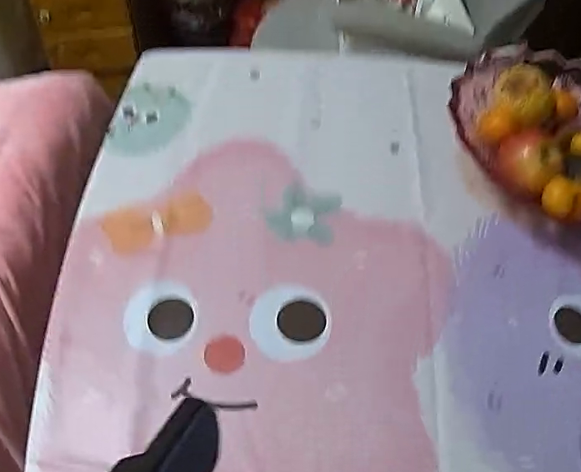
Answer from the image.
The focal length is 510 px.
Prompt: Which of these two is further from the camera: the spot at pixel <382, 191>, the spot at pixel <267, 401>?
Response: The spot at pixel <382, 191>

Prompt: How far away does the spot at pixel <351, 176> sit from the point where this was shot?
Response: ~20.5 inches

Prompt: How far away does the spot at pixel <333, 190> sit from the point where this was shot?
Response: ~20.1 inches

Prompt: Tell me how far into the scene the spot at pixel <388, 226> sits, measured from the camera.
Response: ~19.1 inches

Prompt: Please determine how far apart the spot at pixel <351, 176> and the spot at pixel <388, 226> are.
Response: ~2.8 inches

Prompt: What's the depth to the spot at pixel <490, 236>?
Response: ~18.8 inches

